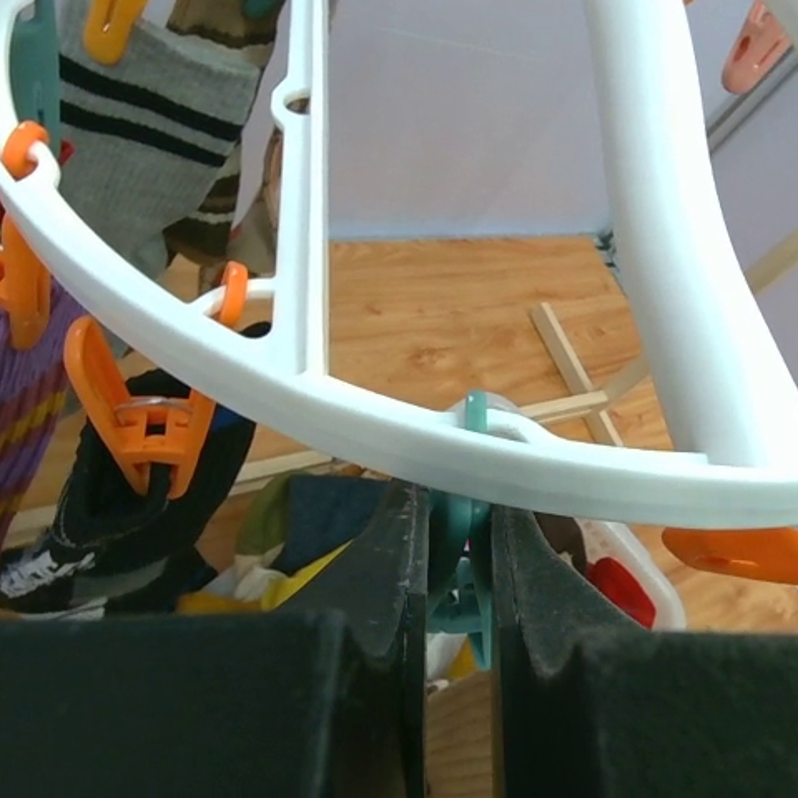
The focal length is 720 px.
The teal clip seen at <474, 416> has a depth from the camera of 0.116 metres.
For the fingers to line up with the teal clip seen at <474, 416>, the hand should shift 0.002 metres to the right.
